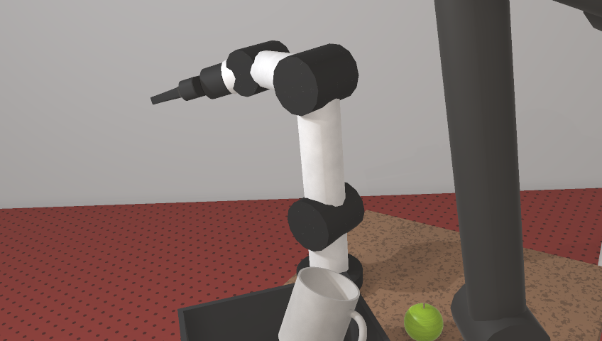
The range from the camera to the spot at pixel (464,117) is 59 cm.
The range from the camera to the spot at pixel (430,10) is 266 cm.
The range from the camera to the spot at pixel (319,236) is 92 cm.
